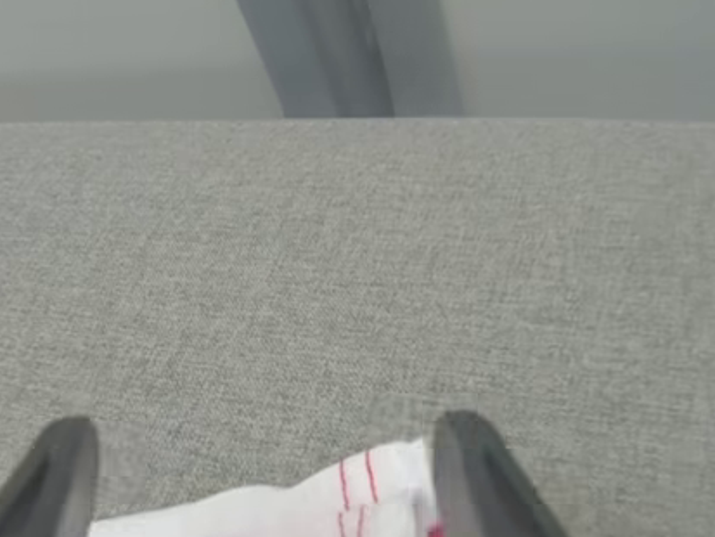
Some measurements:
Q1. How far into the scene is the surface at column 506, row 345, counting from the camera? Use a full sentence.
A1. The surface at column 506, row 345 appears at a camera distance of 19.9 cm.

Q2. Could you check which is nearer to the camera, the surface at column 44, row 241 or the surface at column 632, row 317? Use a full sentence.
A2. Between the surface at column 44, row 241 and the surface at column 632, row 317, the one closer to the camera is the surface at column 632, row 317.

Q3. Could you estimate how far the surface at column 658, row 54 is from the camera? Use a full sentence.
A3. Measured from the camera, the surface at column 658, row 54 is 46.1 cm away.

Q4. i need the depth for the surface at column 298, row 321
Use a full sentence.
A4. The picture puts the surface at column 298, row 321 at a depth of 21.1 cm.

